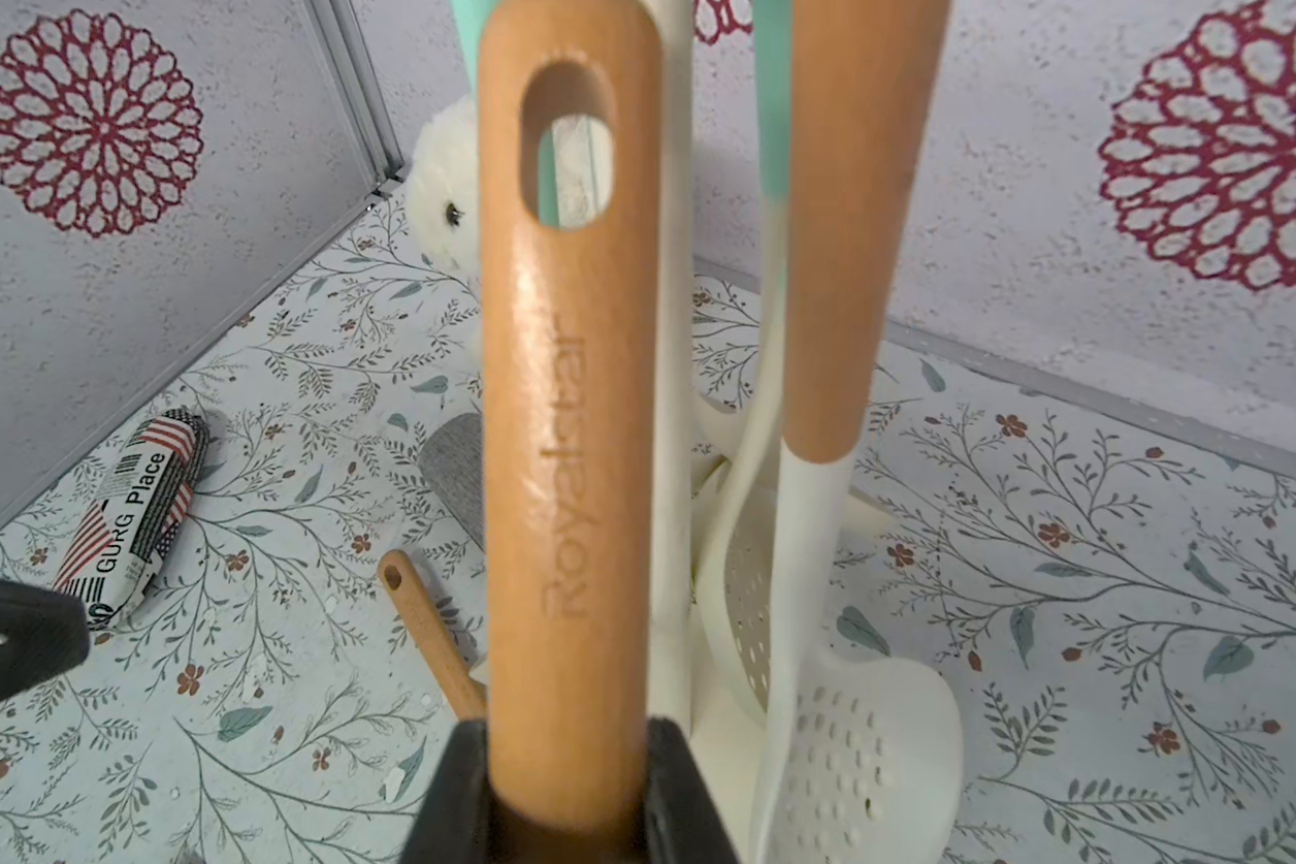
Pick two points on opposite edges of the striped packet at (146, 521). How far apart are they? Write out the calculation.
True size ≈ 5.6 cm
Edge pixels: (98, 498), (173, 535)
Apparent size = √((173 − 98)² + (535 − 498)²) = 84 px
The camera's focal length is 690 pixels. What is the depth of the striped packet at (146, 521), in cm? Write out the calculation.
Depth = focal length × true size ÷ apparent size = 690 × 5.6 ÷ 84 = 46.0 cm
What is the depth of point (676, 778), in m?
0.08
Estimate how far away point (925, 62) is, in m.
0.09
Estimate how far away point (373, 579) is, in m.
0.47
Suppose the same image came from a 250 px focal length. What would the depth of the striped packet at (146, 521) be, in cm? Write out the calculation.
Depth = focal length × true size ÷ apparent size = 250 × 5.6 ÷ 84 = 16.7 cm
